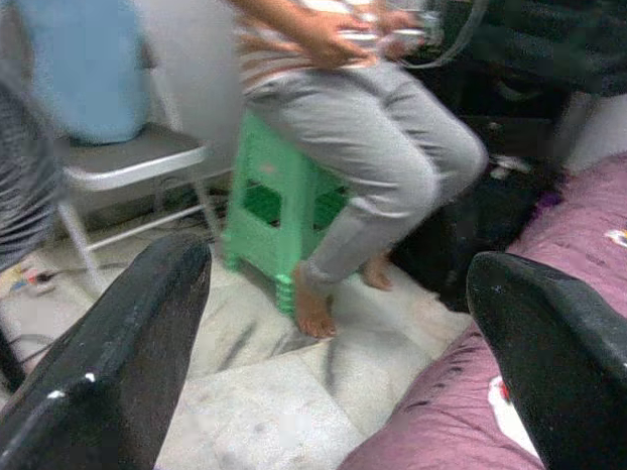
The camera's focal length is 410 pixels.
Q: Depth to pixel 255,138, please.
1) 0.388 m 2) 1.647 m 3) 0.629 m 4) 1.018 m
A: 4) 1.018 m
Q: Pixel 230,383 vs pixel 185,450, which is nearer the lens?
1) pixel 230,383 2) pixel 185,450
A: 2) pixel 185,450
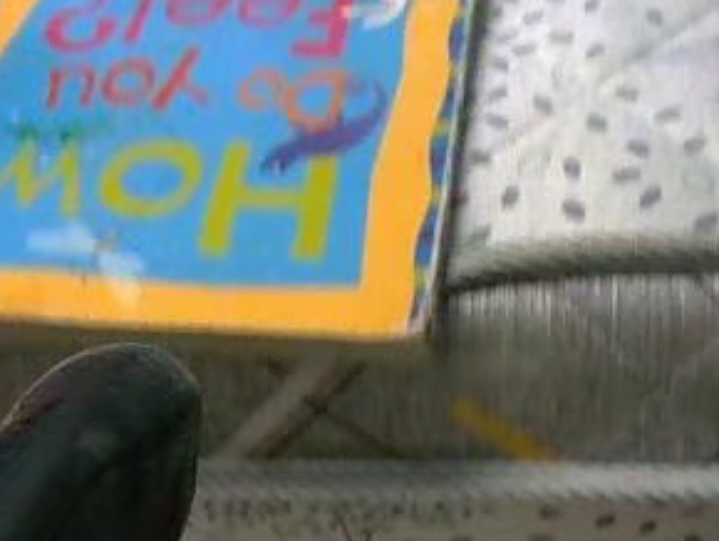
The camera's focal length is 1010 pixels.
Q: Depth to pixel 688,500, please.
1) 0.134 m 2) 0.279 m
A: 2) 0.279 m
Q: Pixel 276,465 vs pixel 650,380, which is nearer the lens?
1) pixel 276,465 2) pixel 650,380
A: 2) pixel 650,380
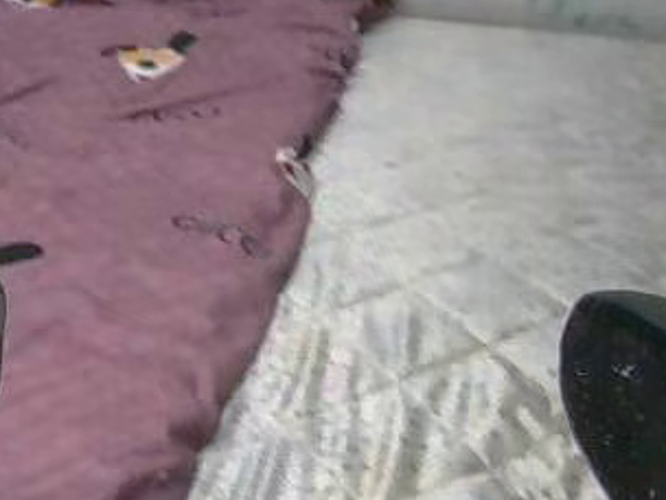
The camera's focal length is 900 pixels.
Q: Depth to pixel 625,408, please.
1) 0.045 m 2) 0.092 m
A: 2) 0.092 m
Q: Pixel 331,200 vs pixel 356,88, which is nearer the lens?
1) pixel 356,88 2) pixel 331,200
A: 2) pixel 331,200
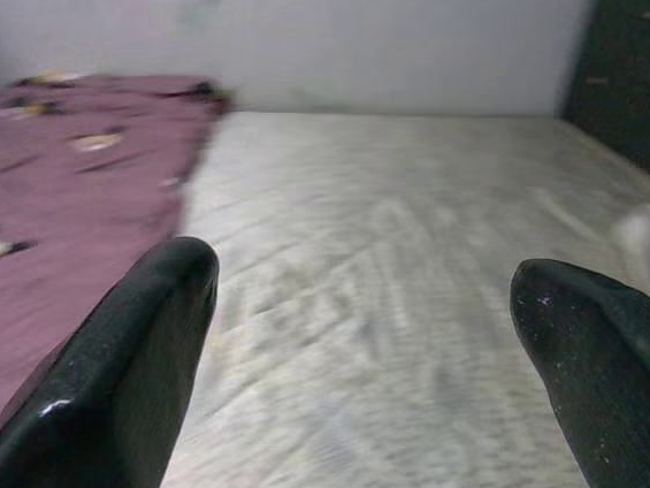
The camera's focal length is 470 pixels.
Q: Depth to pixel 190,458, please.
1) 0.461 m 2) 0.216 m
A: 1) 0.461 m
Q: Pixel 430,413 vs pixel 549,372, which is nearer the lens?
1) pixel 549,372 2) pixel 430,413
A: 1) pixel 549,372
